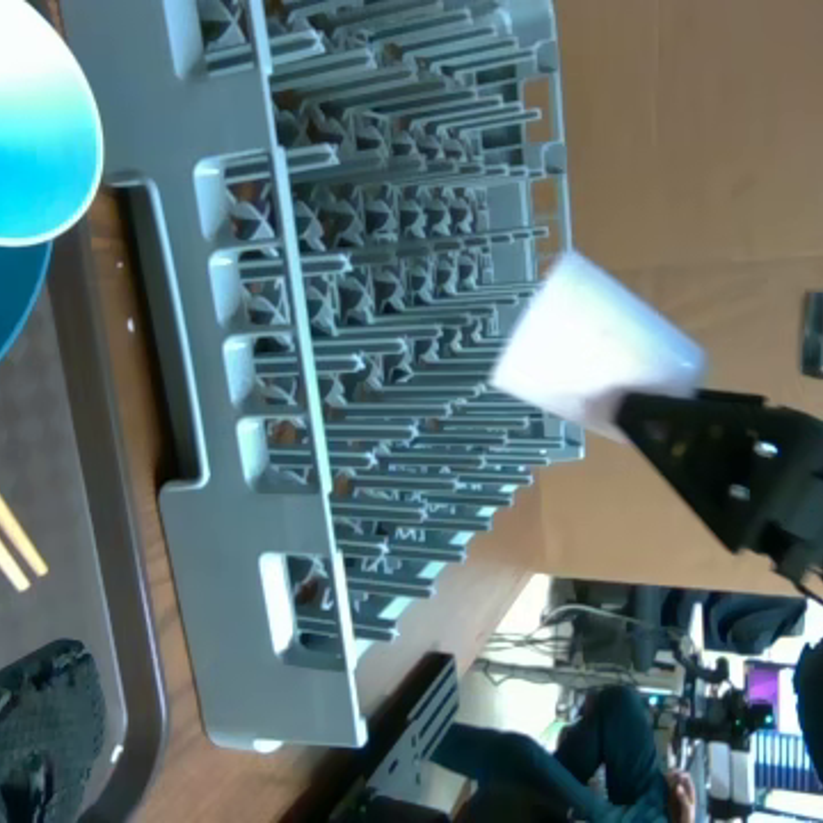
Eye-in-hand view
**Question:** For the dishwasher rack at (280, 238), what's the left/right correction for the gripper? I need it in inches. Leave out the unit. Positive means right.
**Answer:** -2.8

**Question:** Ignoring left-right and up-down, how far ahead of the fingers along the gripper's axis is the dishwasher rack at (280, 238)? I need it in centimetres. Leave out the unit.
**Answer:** 25.4

